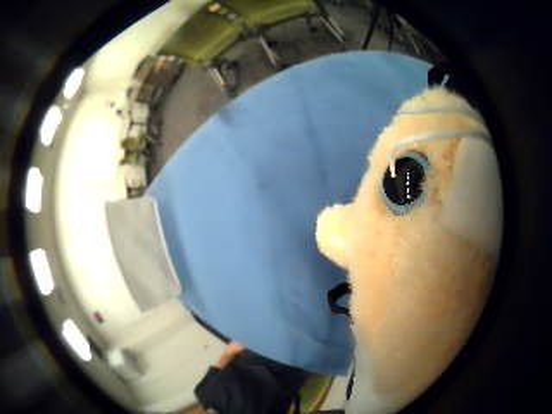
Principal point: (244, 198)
Find the depth of the spot at pixel 123,221. Round it.
Answer:
roughly 27 cm
